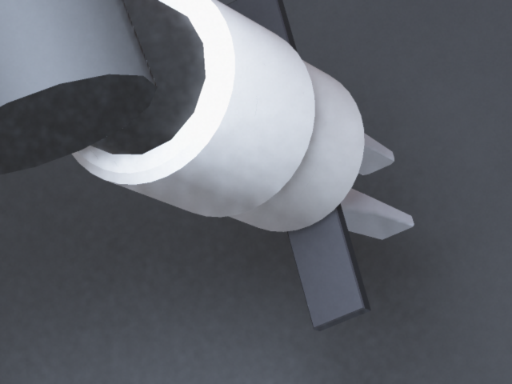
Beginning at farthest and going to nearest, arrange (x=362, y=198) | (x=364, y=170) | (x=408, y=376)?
1. (x=408, y=376)
2. (x=364, y=170)
3. (x=362, y=198)

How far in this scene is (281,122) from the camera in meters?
0.602

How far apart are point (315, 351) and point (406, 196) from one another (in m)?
0.086

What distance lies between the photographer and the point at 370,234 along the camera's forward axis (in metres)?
0.731

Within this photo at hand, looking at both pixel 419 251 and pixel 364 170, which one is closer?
pixel 364 170

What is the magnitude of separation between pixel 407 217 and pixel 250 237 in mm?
160

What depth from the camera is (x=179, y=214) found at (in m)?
0.884

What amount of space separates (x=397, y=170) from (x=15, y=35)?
0.419 meters

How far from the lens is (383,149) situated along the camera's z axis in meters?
0.741

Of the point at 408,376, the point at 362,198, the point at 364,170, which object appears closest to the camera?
the point at 362,198

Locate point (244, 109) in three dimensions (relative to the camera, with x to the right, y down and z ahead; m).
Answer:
(-0.004, -0.026, 0.582)

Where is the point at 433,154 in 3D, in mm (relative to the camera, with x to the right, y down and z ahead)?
(85, -18, 892)

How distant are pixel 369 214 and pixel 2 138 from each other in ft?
0.718

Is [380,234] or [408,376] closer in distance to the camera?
[380,234]

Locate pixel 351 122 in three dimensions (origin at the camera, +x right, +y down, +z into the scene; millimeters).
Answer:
(33, -25, 654)

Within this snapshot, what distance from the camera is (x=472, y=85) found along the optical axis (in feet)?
2.958

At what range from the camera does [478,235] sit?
88.3 cm

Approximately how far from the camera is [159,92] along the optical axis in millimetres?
557

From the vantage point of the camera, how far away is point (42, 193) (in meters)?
0.886

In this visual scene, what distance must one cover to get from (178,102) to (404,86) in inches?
13.72

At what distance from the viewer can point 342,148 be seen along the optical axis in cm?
64.6
